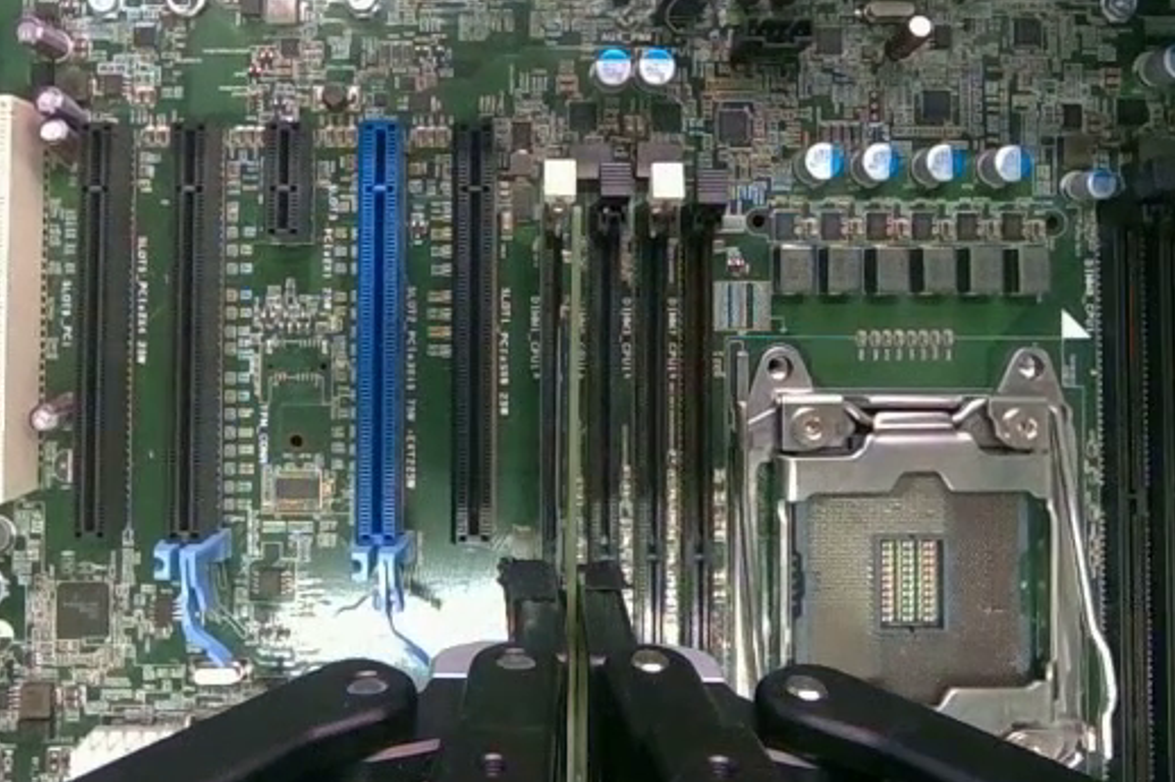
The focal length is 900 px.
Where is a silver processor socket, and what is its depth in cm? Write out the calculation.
Position in the image: (908, 556)
Edge pixels: (737, 549), (1086, 555)
Apparent size = √((1086 − 737)² + (555 − 549)²) = 349 px
Actual size ≈ 7.5 cm
Depth = focal length × actual size ÷ apparent size = 900 × 7.5 ÷ 349 = 19.3 cm
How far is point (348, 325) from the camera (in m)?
0.199
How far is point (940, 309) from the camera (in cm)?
19.8
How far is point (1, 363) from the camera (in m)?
0.186
